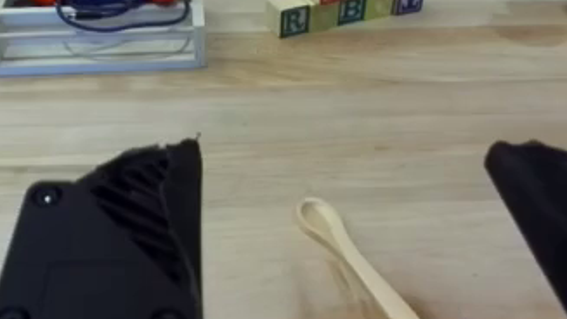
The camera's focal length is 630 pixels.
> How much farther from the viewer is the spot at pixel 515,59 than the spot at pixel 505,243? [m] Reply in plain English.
Approximately 0.164 m.
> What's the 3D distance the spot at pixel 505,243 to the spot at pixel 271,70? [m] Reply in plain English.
About 0.231 m, straight-line.
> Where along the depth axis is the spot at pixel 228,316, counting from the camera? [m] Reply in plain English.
The depth is 0.349 m.
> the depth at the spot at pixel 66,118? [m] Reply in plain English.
I'd estimate 0.468 m.
